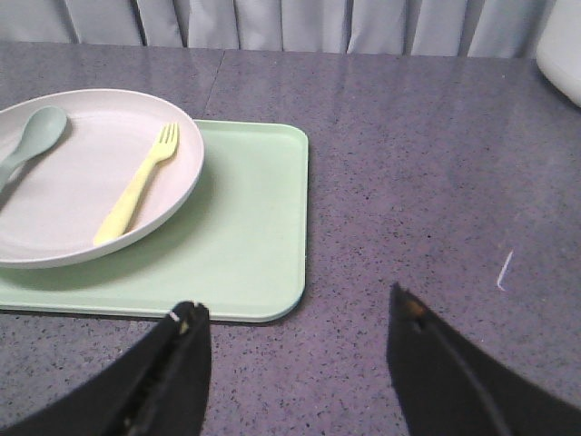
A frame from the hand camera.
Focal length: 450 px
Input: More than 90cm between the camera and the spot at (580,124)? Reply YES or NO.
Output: NO
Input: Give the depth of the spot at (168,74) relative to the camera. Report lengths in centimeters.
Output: about 62cm
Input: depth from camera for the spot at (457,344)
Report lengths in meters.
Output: about 0.09m
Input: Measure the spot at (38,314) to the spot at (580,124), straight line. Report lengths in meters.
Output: about 0.59m
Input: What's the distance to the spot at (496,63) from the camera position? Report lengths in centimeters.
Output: about 67cm
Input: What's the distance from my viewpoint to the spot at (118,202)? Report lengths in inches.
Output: about 16in
